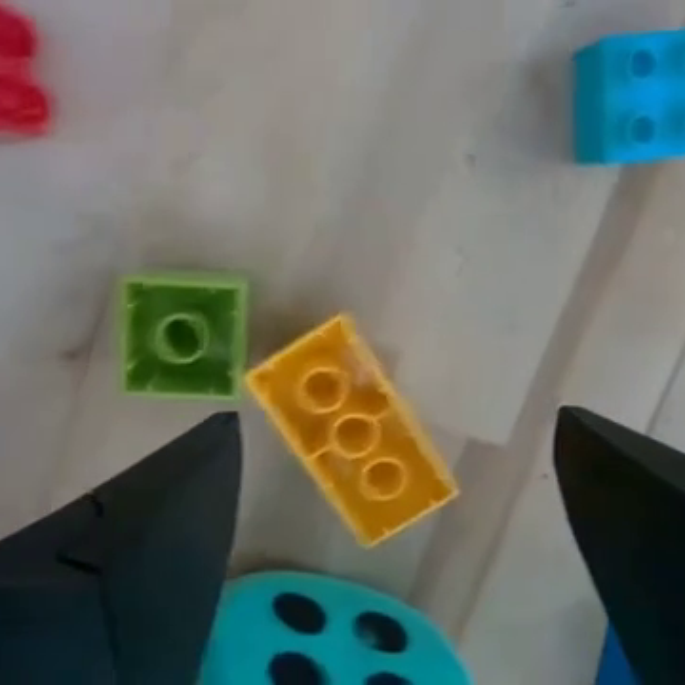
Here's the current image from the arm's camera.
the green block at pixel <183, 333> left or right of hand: left
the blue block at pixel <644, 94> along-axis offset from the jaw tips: 2.9 inches
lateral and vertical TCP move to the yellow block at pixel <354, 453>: left 0.4 inches, down 1.3 inches
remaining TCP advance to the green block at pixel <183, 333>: 2.1 inches
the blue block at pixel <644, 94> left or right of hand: right
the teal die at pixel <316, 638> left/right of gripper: left
